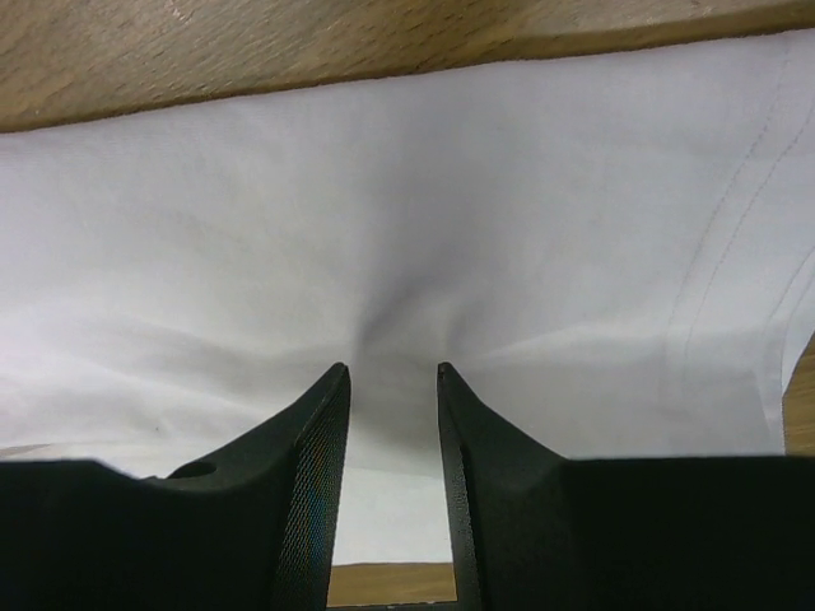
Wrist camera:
Straight-line range from the fingertips to the white cloth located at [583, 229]: 68 mm.
